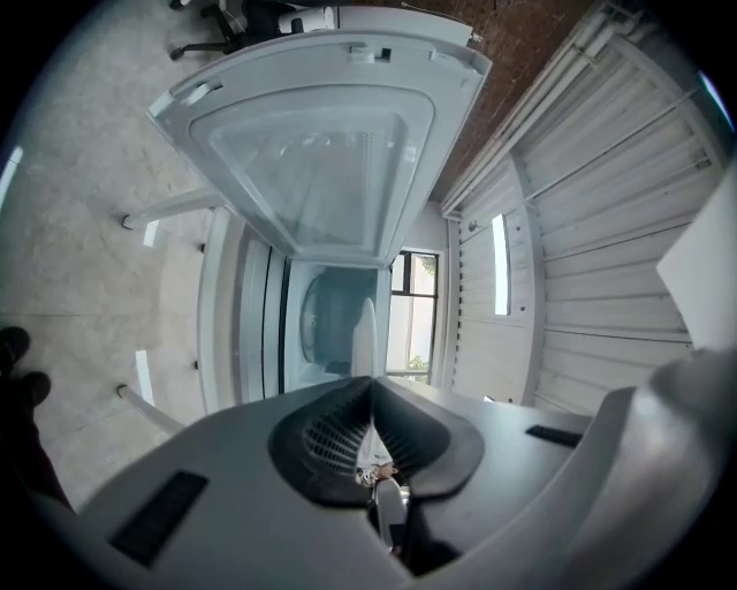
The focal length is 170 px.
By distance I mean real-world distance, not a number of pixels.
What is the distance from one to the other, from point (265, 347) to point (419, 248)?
10.337 ft

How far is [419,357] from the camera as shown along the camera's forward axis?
319.7cm

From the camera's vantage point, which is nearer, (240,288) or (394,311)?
(240,288)

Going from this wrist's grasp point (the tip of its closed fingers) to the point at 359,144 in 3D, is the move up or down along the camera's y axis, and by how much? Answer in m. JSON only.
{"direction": "up", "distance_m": 0.161}

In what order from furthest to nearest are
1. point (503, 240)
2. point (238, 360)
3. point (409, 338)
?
point (409, 338) → point (503, 240) → point (238, 360)

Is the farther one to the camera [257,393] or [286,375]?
[286,375]

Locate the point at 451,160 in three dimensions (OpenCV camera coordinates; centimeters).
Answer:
(121.9, -193.9, 205.5)

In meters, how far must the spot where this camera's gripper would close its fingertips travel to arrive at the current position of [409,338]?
3.309

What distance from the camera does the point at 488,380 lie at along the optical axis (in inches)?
76.82

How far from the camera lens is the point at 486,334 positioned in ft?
7.080

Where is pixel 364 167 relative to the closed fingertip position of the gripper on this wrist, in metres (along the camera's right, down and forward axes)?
(-0.012, -0.157, 0.016)

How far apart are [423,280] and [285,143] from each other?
11.060ft

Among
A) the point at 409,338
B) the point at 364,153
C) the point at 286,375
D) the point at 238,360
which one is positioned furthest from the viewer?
the point at 409,338

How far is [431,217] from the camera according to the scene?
3.113 meters

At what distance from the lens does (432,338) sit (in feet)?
10.561

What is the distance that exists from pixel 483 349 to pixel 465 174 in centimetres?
264.1

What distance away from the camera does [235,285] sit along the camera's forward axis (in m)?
0.253

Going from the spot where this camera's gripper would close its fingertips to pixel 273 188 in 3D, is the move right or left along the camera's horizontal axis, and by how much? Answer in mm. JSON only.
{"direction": "left", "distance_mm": 108}

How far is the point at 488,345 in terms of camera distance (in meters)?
2.083

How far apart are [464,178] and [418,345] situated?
3009mm

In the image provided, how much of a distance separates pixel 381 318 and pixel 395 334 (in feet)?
9.858

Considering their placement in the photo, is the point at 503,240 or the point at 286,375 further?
the point at 503,240

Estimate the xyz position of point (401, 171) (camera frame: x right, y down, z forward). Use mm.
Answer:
(26, -97, 121)

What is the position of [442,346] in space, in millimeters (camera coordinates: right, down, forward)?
(1383, 1022, 3044)

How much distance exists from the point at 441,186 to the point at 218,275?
3.361 metres

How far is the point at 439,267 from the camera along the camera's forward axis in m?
3.244

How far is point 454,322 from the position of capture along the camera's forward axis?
2.935m
